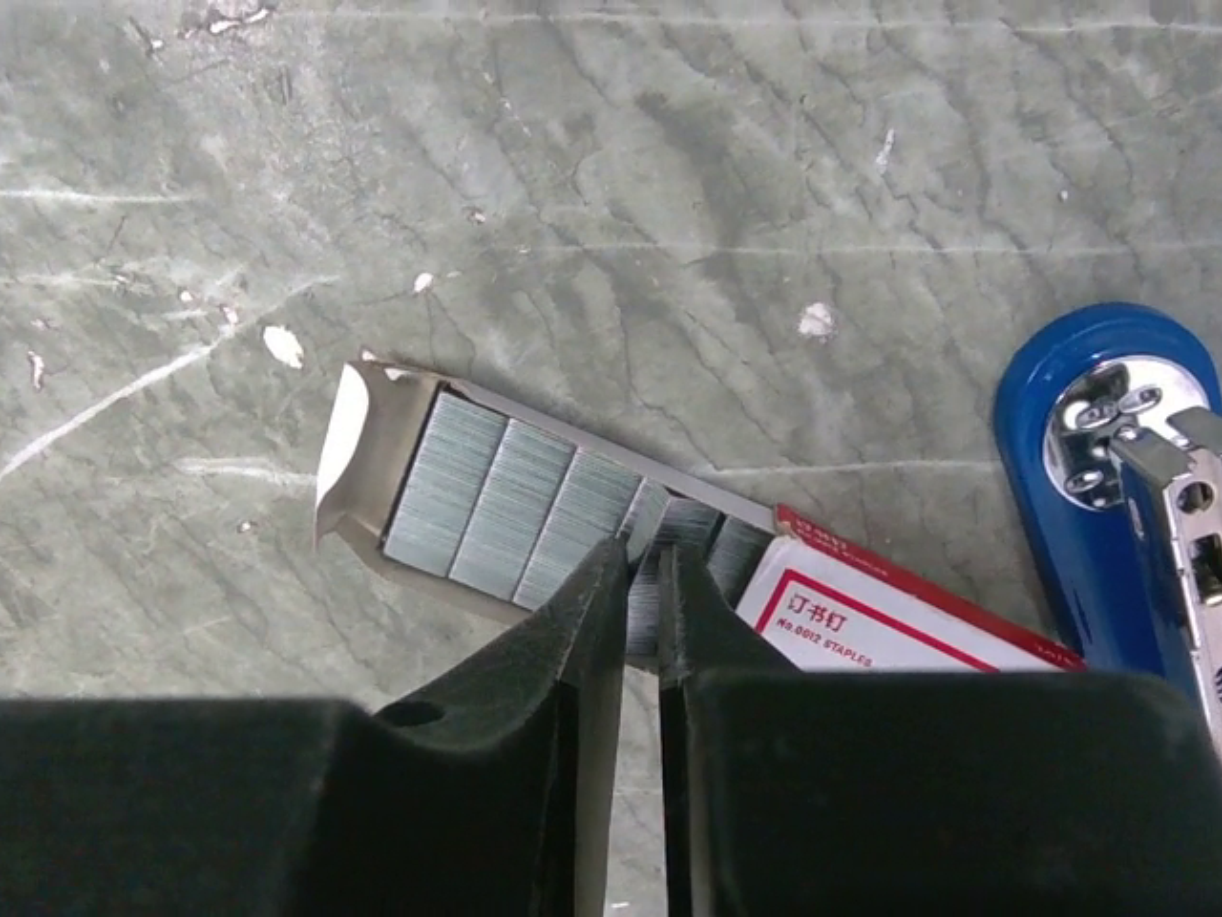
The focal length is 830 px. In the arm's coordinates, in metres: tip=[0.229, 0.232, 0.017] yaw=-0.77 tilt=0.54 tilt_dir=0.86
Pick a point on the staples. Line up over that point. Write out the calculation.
Staples: pixel (503, 501)
Going straight down, the gripper lands at: (649, 533)
Gap right in the image ≈ -0.027 m
Gap up in the image ≈ 0.009 m
Image right, in the arm's axes = (cos(yaw), sin(yaw)) = (cos(-0.77), sin(-0.77)) = (0.718, -0.696)
Image up, in the arm's axes = (-sin(yaw), cos(yaw)) = (0.696, 0.718)
Move = gap right × image right + gap up × image up = -0.027 × (0.718, -0.696) + 0.009 × (0.696, 0.718) = (-0.013, 0.025) m
Target = tip + move = (0.229, 0.232) + (-0.013, 0.025) = (0.216, 0.257) m
Length of the move = √((-0.013)² + 0.025²) = 0.028 m
Lined up before moving (within 0.02 m)? 0.028 ≥ 0.02, so no
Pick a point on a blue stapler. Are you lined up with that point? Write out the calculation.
Blue stapler: pixel (1104, 449)
Going straight down, the gripper lands at: (649, 533)
Gap right in the image ≈ 0.077 m
Gap up in the image ≈ 0.023 m
Image right, in the arm's axes = (cos(yaw), sin(yaw)) = (cos(-0.77), sin(-0.77)) = (0.718, -0.696)
Image up, in the arm's axes = (-sin(yaw), cos(yaw)) = (0.696, 0.718)
Move = gap right × image right + gap up × image up = 0.077 × (0.718, -0.696) + 0.023 × (0.696, 0.718) = (0.071, -0.037) m
Target = tip + move = (0.229, 0.232) + (0.071, -0.037) = (0.300, 0.195) m
Length of the move = √(0.071² + (-0.037)²) = 0.080 m
Lined up (within 0.02 m)? 0.080 ≥ 0.02, so no
